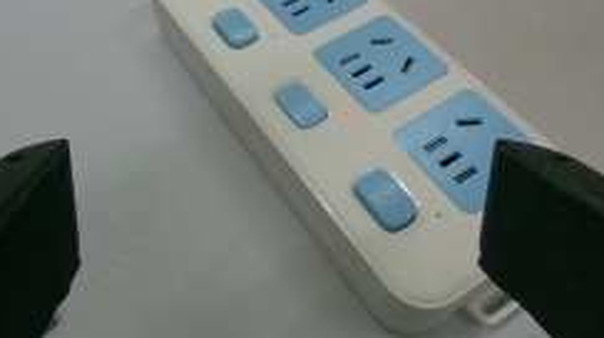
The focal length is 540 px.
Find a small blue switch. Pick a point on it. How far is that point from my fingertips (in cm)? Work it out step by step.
Where the fingertips would meet: pixel (284, 167), depth ≈ 11.4 cm
Small blue switch: pixel (391, 205), depth ≈ 15.5 cm
Ahead = object depth - fingertip depth = 15.5 - 11.4 = 4.1 cm
Right of the fingertips ≈ 3.4 cm
Down from the fingertips ≈ 1.3 cm
Distance = √(ahead² + right² + down²) = √(4.1² + 3.4² + 1.3²) = 5.5 cm
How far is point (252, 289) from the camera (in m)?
0.174
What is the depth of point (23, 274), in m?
0.078
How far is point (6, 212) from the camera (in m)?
0.075
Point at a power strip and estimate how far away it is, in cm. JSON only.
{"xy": [369, 125], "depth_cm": 17.3}
